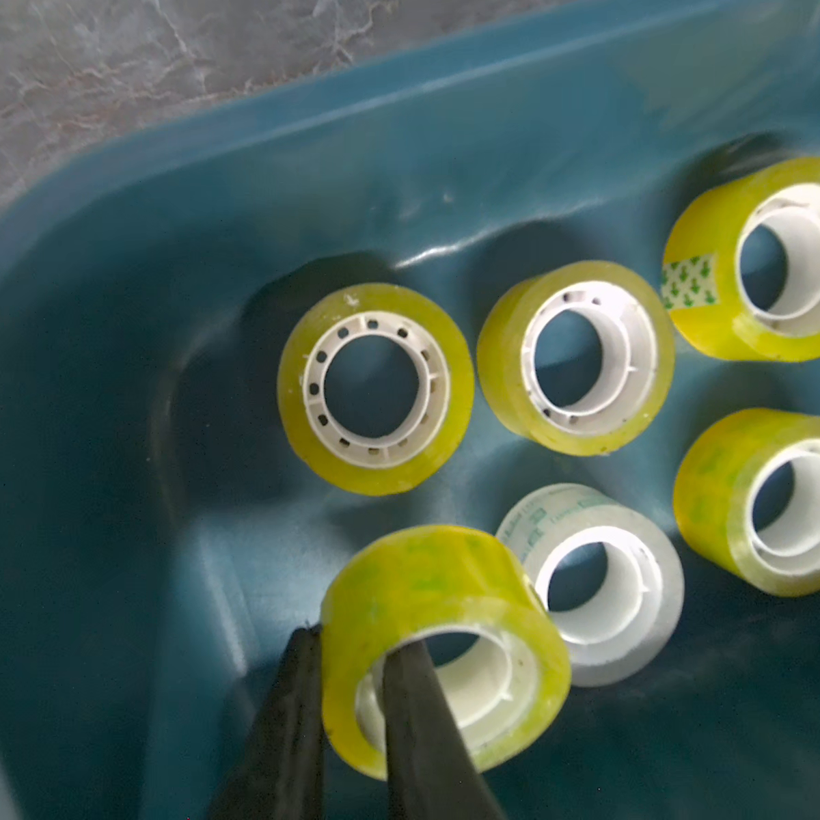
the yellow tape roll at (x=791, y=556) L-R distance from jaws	Right 128mm.
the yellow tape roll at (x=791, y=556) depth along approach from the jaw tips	36mm.
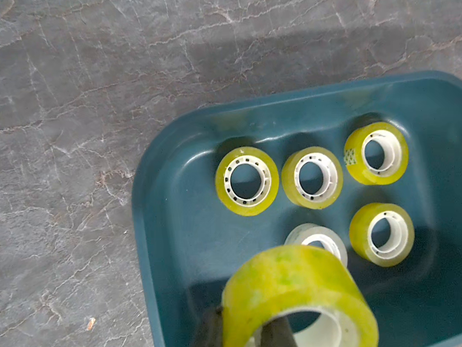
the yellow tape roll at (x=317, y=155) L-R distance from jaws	Right 63mm.
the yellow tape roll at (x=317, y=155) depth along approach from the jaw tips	146mm.
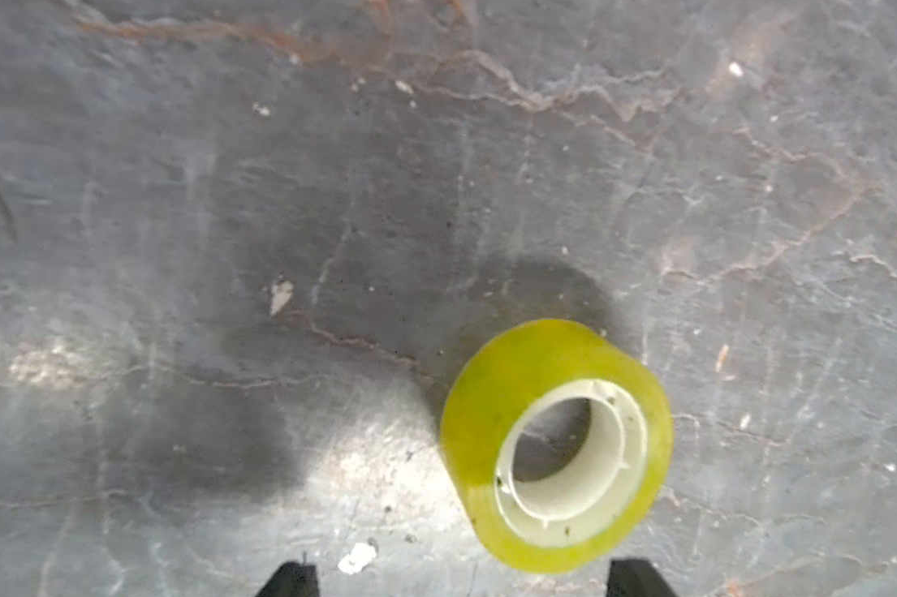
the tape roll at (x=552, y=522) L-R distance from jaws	Right 22mm.
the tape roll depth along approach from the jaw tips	22mm.
